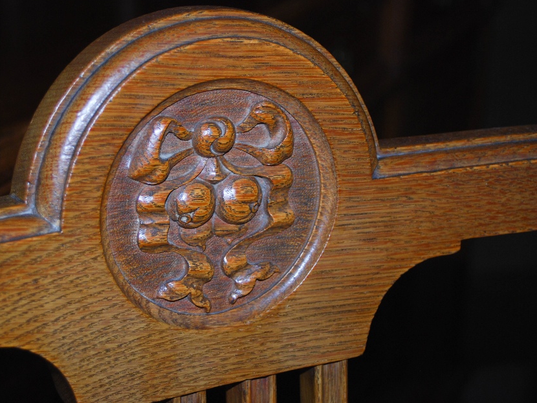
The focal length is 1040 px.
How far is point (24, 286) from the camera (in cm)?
44.0
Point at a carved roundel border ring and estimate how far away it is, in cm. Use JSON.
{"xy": [218, 203], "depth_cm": 47.6}
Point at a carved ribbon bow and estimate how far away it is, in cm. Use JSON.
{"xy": [214, 197], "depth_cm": 47.2}
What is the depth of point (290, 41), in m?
0.463
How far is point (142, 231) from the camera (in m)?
0.459
